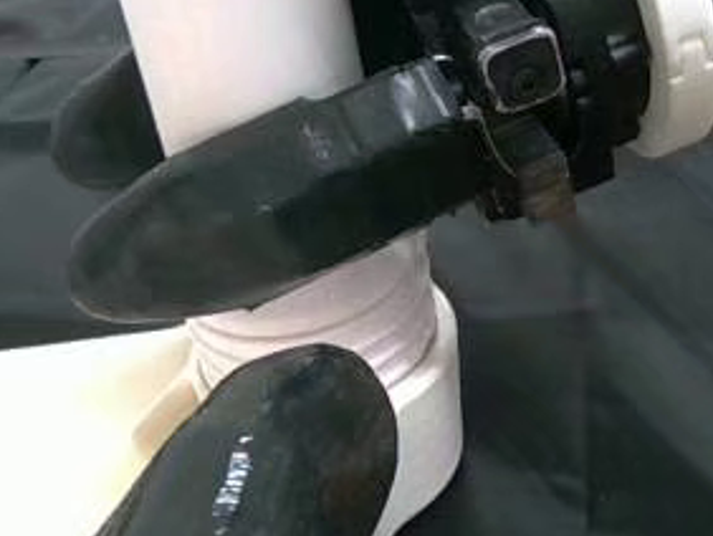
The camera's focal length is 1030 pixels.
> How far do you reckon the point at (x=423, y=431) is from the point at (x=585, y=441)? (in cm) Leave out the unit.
4.4
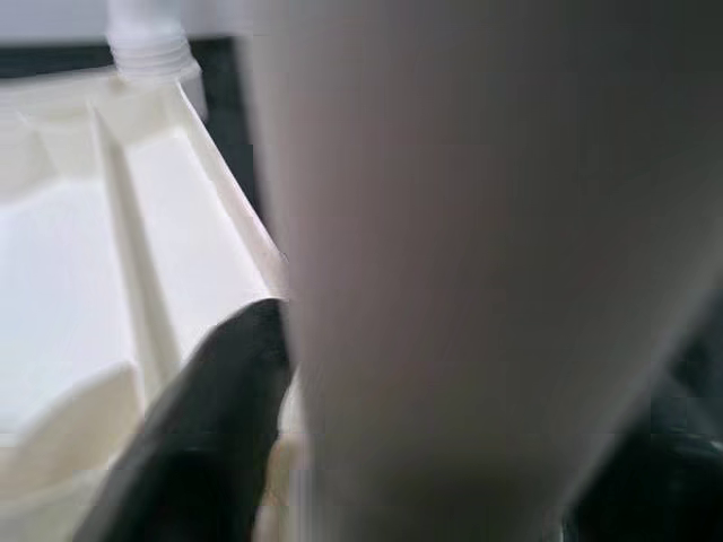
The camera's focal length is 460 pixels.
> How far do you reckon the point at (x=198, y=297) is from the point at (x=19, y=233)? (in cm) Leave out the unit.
12.3
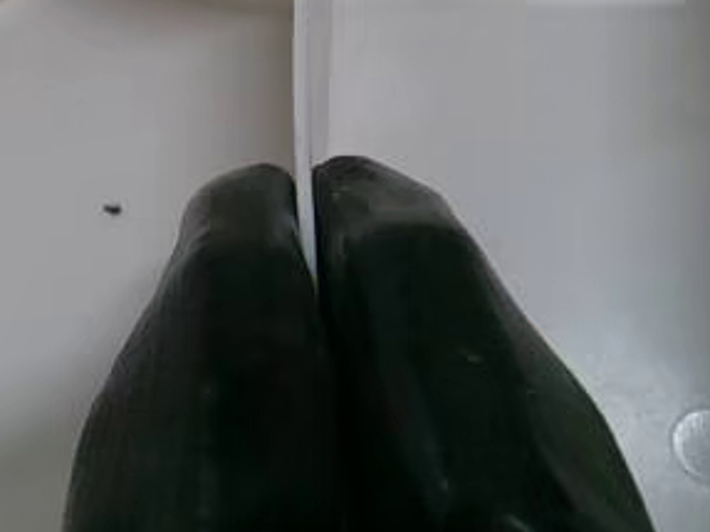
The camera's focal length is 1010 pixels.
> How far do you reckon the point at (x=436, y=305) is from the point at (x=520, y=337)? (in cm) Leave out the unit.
0.6
